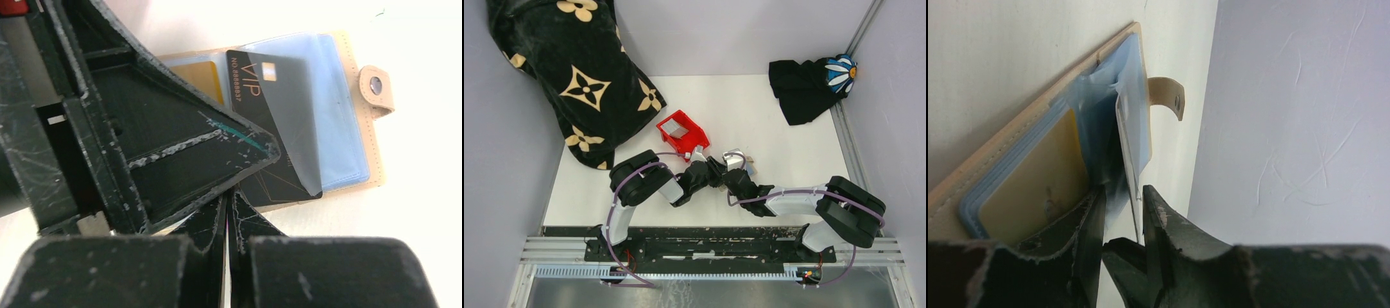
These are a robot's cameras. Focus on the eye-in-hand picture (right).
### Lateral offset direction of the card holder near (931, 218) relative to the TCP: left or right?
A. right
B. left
B

